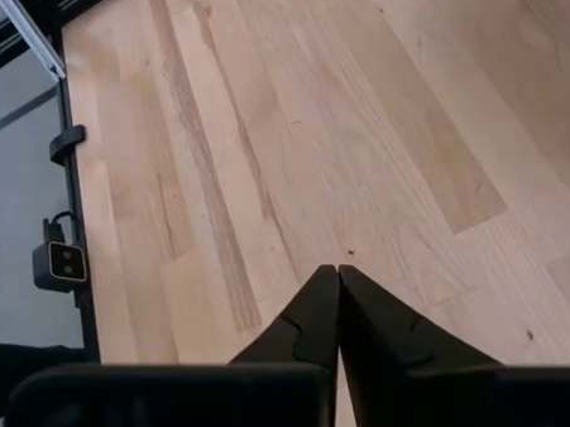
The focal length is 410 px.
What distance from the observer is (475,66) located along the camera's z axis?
1.248 ft

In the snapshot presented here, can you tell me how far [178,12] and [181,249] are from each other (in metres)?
0.347

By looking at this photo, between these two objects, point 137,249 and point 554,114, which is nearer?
point 554,114

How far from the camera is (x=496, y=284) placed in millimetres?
317

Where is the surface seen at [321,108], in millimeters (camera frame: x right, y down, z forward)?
(39, -111, 430)

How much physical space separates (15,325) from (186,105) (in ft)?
5.614

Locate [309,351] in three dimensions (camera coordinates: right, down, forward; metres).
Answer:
(0.004, 0.021, 0.062)

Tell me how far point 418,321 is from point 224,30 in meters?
0.527

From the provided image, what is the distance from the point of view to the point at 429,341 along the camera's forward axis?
0.064 meters

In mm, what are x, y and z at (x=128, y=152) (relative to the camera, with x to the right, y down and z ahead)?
(-197, -77, 516)

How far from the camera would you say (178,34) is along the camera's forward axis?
55.3cm

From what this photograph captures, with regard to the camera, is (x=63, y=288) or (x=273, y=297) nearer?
(x=273, y=297)

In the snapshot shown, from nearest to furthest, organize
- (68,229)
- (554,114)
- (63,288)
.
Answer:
(554,114) → (63,288) → (68,229)

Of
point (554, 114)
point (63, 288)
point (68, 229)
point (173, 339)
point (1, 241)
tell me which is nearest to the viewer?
point (554, 114)

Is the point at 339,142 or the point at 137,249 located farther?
the point at 137,249

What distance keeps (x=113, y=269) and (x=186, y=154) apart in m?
0.155

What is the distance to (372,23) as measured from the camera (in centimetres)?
44.0

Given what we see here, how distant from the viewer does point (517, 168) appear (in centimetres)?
33.8

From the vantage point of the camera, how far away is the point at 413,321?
72 millimetres

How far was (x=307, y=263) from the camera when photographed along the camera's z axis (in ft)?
1.249

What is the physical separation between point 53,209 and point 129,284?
0.169m

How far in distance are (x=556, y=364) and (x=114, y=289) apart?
420mm

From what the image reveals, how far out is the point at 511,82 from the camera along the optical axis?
0.362 m
